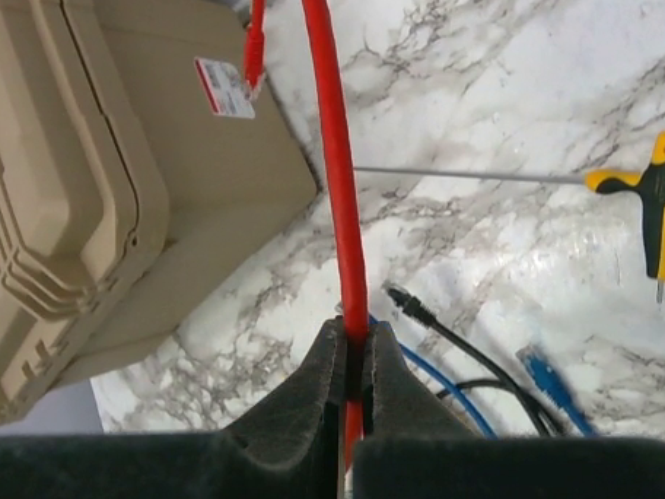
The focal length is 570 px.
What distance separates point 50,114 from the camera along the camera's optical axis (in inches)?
13.76

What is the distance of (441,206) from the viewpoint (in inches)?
15.76

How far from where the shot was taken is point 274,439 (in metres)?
0.075

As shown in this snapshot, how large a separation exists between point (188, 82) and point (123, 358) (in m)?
0.379

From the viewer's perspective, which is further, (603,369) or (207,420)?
(207,420)

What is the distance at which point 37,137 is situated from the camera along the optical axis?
342 millimetres

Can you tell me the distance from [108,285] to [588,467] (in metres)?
0.392

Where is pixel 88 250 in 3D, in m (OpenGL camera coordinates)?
(-0.149, -0.001, -0.365)

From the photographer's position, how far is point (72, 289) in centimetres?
37.0

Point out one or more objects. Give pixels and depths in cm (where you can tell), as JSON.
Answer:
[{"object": "tan toolbox", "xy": [48, 196], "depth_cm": 33.3}, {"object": "yellow-handled T-key", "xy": [664, 203], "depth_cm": 28.0}, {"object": "red cable", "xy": [325, 94]}]

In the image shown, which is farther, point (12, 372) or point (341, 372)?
point (12, 372)

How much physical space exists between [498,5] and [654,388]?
0.250 m

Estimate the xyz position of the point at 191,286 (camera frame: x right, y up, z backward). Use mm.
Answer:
(-131, -35, -552)

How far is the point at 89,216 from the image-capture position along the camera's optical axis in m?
0.340

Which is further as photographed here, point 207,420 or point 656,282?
point 207,420

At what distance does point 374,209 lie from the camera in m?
0.446

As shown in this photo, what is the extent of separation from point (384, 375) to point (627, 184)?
25.1 centimetres

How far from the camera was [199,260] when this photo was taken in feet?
1.605
